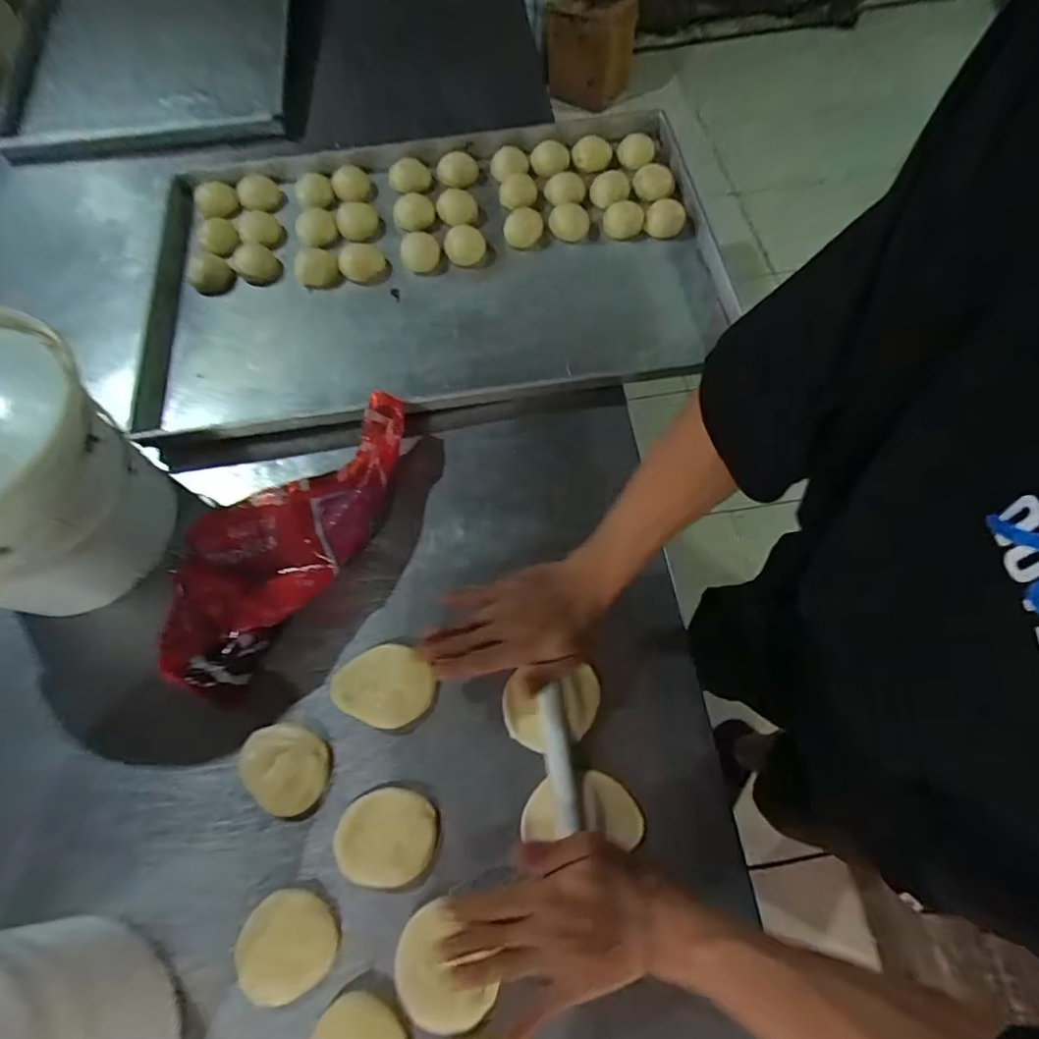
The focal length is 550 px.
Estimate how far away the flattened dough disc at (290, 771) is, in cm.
48.7
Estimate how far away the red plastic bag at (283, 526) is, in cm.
55.0
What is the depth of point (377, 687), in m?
0.508
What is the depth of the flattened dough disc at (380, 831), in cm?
45.7
